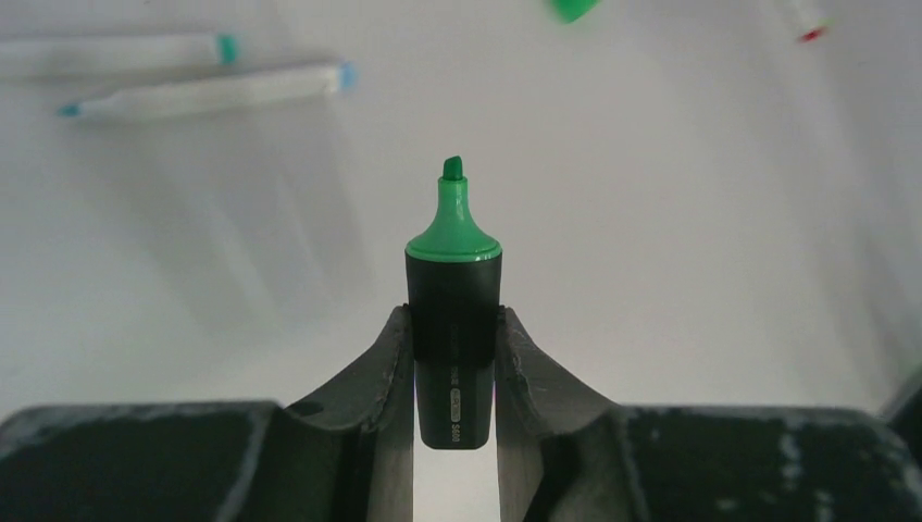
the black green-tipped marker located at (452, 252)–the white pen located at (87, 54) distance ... 16.8 centimeters
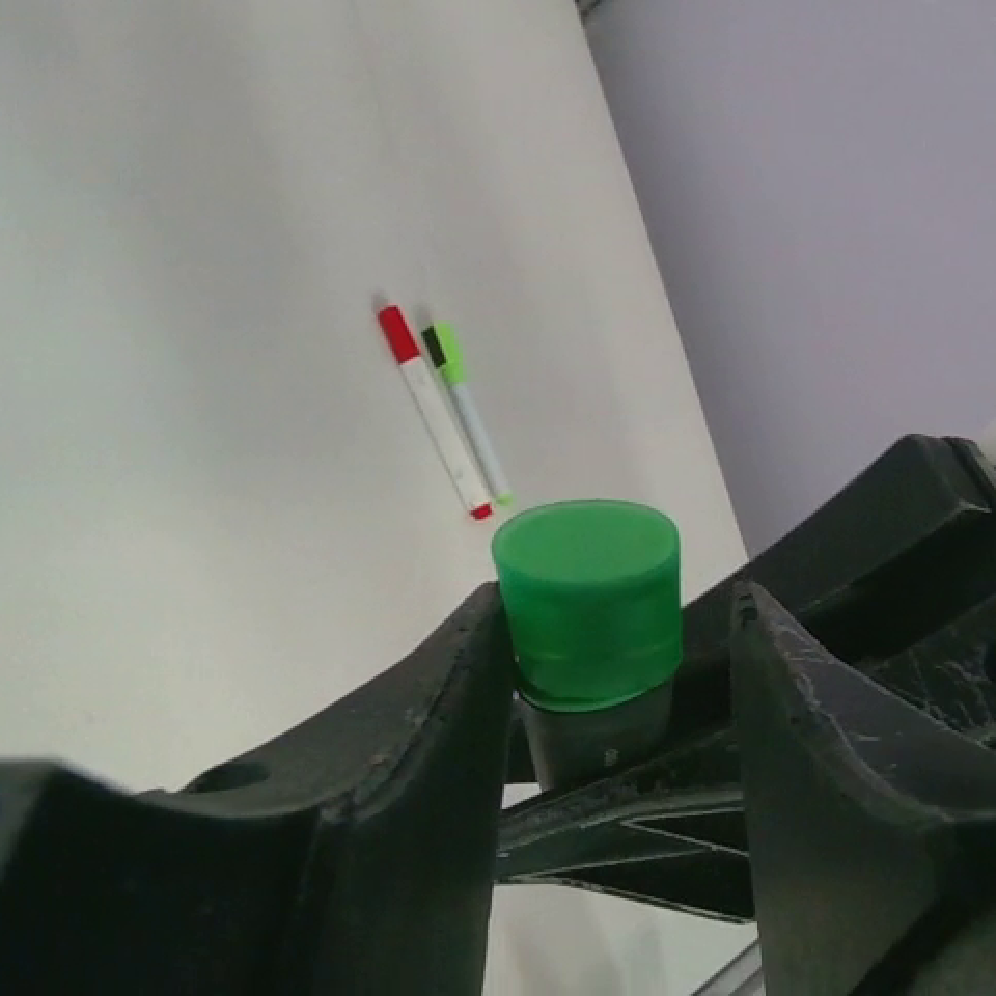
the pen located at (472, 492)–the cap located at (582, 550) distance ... 35.3 centimeters
